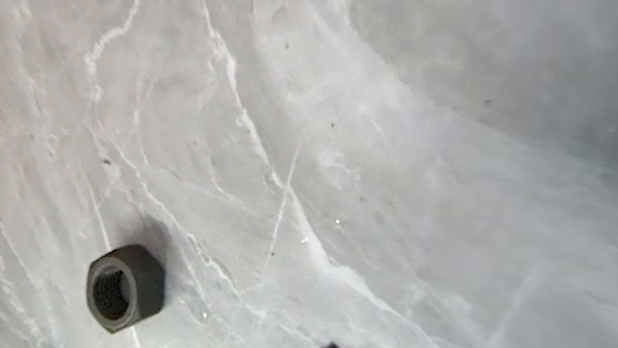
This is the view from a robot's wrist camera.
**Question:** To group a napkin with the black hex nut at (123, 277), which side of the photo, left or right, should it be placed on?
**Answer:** Left

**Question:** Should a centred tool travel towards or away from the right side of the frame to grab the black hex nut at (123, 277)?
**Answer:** Away from

